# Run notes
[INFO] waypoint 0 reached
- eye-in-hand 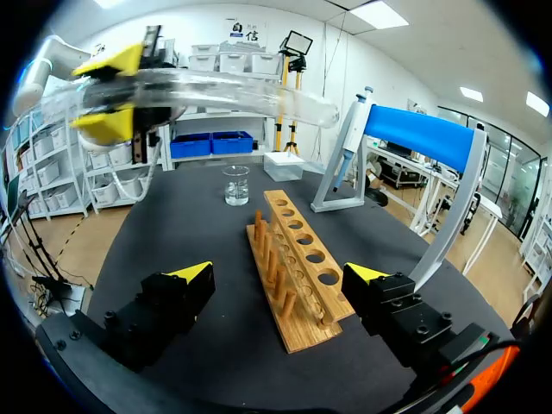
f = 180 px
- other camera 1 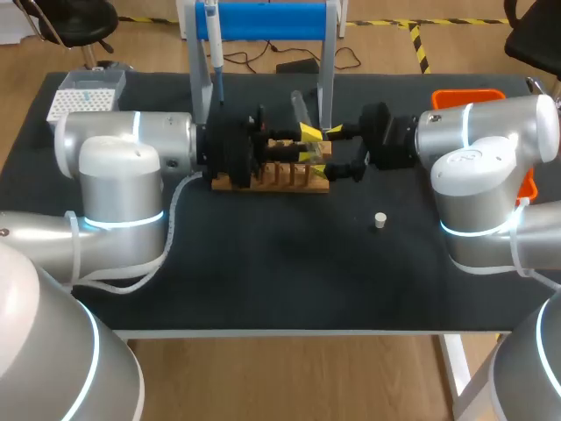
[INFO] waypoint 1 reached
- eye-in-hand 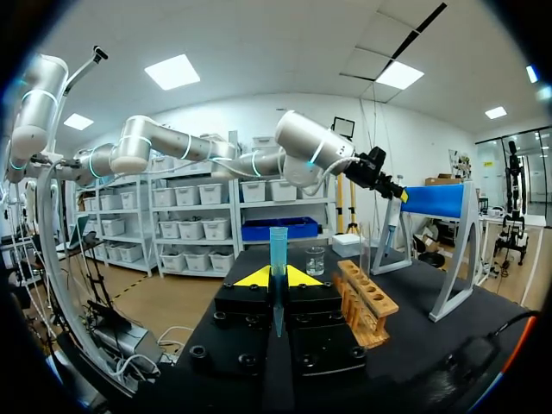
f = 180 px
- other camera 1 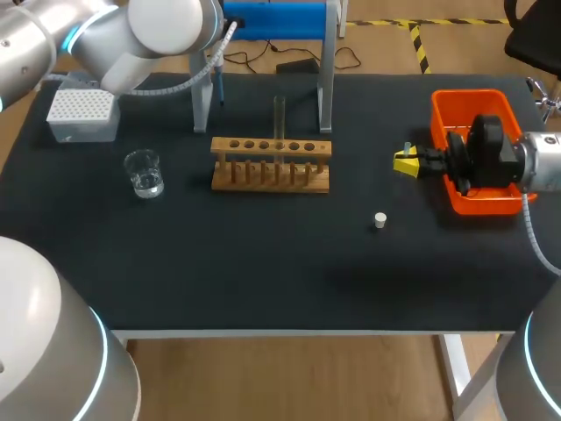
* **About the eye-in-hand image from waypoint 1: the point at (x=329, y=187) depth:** 2.41 m.
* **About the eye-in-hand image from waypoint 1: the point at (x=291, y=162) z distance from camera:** 0.46 m.
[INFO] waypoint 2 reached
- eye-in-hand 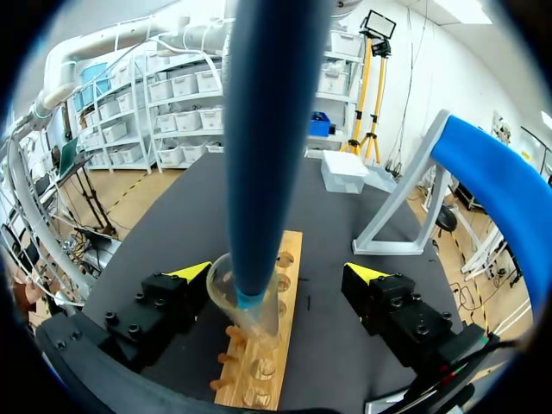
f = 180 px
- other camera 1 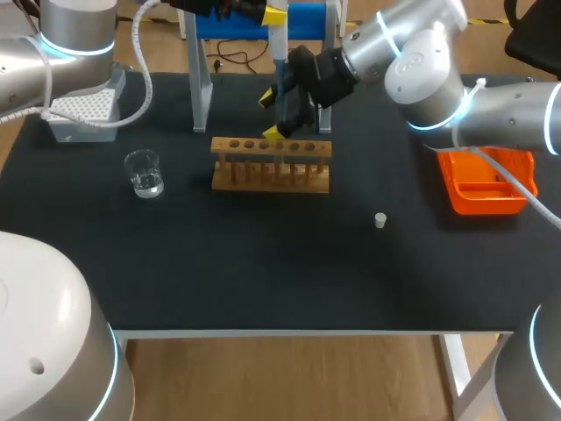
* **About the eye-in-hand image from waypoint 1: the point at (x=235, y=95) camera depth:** 2.45 m.
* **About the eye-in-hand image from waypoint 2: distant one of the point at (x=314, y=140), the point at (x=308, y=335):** The point at (x=314, y=140).
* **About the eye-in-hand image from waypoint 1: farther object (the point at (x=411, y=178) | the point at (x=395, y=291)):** The point at (x=411, y=178).
